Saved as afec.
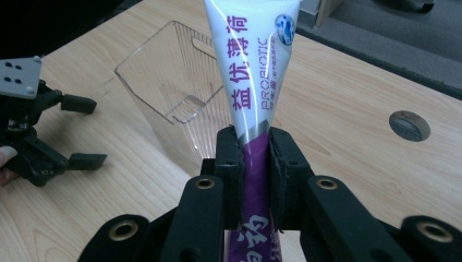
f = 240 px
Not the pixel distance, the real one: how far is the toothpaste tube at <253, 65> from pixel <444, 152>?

~32.9 cm

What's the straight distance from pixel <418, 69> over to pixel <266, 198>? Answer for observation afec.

~145.9 cm

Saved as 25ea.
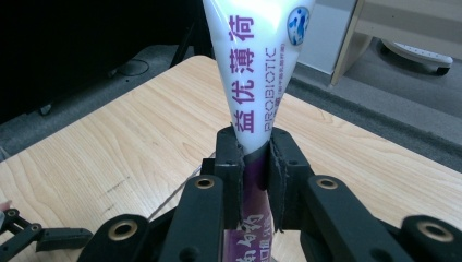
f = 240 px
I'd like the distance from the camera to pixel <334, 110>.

~124.3 cm

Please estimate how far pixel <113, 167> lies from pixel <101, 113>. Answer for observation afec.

~9.6 cm

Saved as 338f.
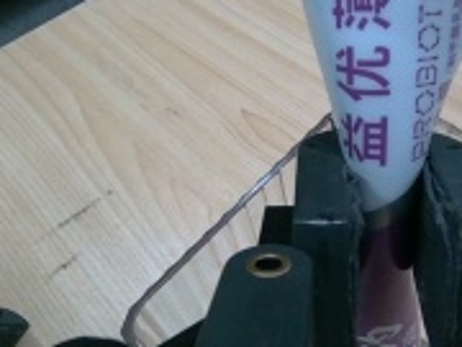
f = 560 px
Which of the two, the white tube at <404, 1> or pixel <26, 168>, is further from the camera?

pixel <26, 168>

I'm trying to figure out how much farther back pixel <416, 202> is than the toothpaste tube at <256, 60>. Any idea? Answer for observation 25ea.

~18.8 cm

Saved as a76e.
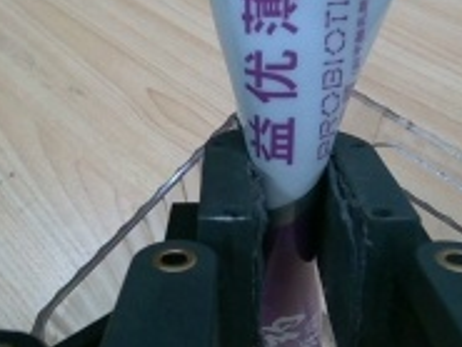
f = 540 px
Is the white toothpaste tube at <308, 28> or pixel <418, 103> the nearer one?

the white toothpaste tube at <308, 28>

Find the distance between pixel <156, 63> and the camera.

~29.9 cm

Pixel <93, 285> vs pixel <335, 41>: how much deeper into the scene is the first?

~2.4 cm

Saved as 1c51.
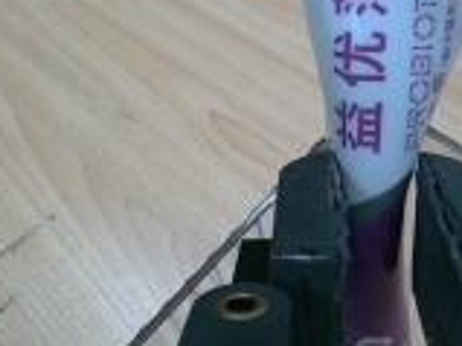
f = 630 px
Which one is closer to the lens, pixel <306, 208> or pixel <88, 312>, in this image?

pixel <306, 208>

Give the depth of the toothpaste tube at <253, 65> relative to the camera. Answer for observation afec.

~9.0 cm

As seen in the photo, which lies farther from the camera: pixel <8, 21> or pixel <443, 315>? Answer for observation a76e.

pixel <8, 21>

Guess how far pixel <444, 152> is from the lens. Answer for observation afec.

~29.1 cm

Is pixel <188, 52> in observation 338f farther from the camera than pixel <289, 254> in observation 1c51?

yep

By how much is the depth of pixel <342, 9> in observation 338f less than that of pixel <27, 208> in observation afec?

20.3 cm

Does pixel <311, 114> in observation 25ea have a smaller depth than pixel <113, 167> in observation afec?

nope

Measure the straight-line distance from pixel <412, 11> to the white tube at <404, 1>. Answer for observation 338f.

~0.2 cm

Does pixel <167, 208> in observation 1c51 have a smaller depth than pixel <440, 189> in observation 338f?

nope

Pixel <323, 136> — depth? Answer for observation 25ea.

~32.7 cm

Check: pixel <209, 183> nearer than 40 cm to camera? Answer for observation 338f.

yep

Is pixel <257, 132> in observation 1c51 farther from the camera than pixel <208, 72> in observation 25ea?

nope

